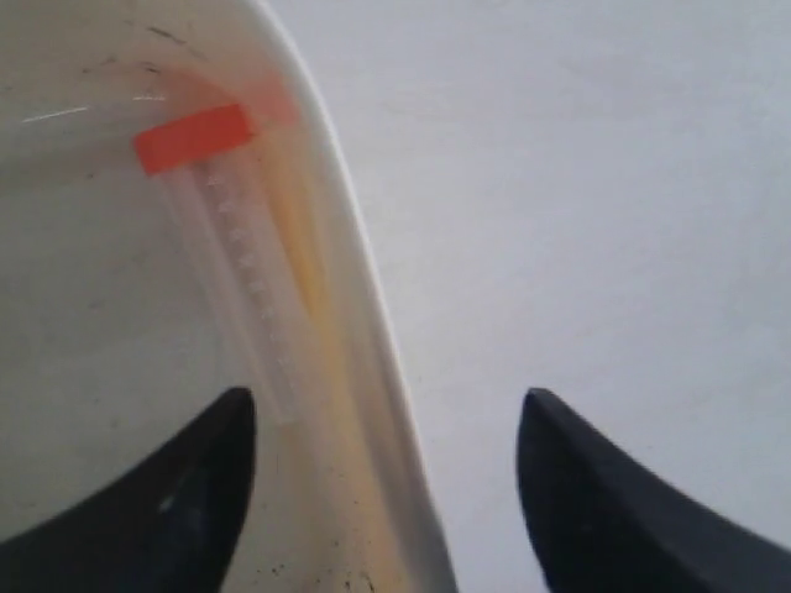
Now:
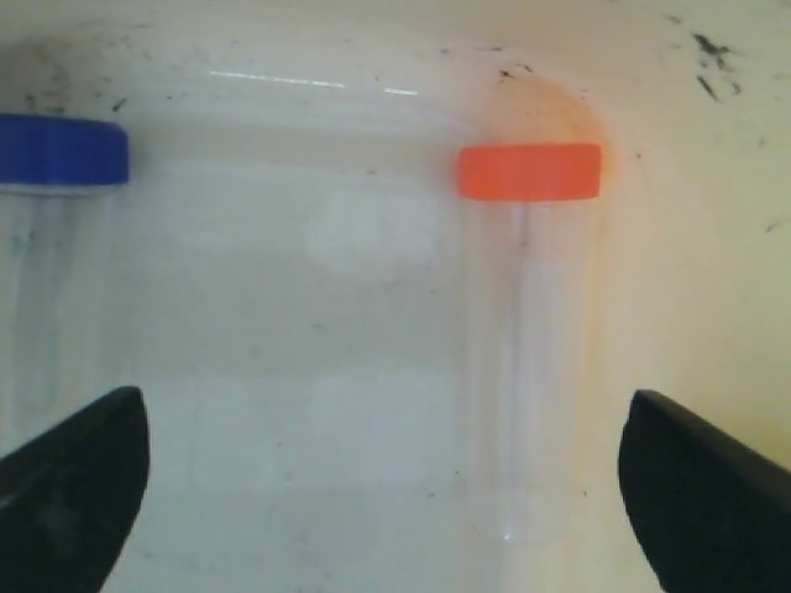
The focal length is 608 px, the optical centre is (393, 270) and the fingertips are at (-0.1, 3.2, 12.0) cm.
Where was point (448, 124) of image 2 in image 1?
[147, 114]
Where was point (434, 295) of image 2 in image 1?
[178, 255]
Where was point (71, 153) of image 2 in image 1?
out of view
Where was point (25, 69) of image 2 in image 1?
out of view
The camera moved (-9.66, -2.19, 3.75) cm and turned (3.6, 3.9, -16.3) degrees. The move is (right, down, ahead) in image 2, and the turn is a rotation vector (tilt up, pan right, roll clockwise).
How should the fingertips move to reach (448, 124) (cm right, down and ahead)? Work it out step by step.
Match in image 1: (147, 114)
Lens distortion: small
Corrected for the turn = (147, 114) rotated by (-3.6, -3.9, 16.3) degrees = (152, 81)
Shift in x = 152 - 448 = -296 px
Pixels from centre = 152 - 393 = -241 px
Depth = (focal length * move right - pixels from centre * move ahead) / shift = (608 * (-9.66) - (-241) * 3.75) / (-296) = (-5873.28 - (-903.75)) / (-296) = -4969.53 / (-296) = 16.8 cm
Right of the camera = (x - centre x) * depth / focal length = (448 - 393) * 16.8 / 608 = 1.5 cm
Down from the camera = (y - centre y) * depth / focal length = (124 - 270) * 16.8 / 608 = -4.0 cm
Offset = (right, down, depth) - fingertips = (1.5, -4.0, 16.8) - (-0.1, 3.2, 12.0) = (1.6, -7.2, 4.8) cm
If I closed now, would that point be between the fingertips? no
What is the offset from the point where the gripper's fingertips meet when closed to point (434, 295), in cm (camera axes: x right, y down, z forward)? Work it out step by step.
Match in image 1: (178, 255)
Lens distortion: small
Corrected for the turn = (178, 255) rotated by (-3.6, -3.9, 16.3) degrees = (139, 226)
Shift in x = 139 - 434 = -295 px
Pixels from centre = 139 - 393 = -254 px
Depth = (focal length * move right - pixels from centre * move ahead) / shift = (608 * (-9.66) - (-254) * 3.75) / (-295) = (-5873.28 - (-952.5)) / (-295) = -4920.78 / (-295) = 16.7 cm
Right of the camera = (x - centre x) * depth / focal length = (434 - 393) * 16.7 / 608 = 1.1 cm
Down from the camera = (y - centre y) * depth / focal length = (295 - 270) * 16.7 / 608 = 0.7 cm
Offset = (right, down, depth) - fingertips = (1.1, 0.7, 16.7) - (-0.1, 3.2, 12.0) = (1.2, -2.5, 4.7) cm
If I closed now, would that point be between the fingertips? no
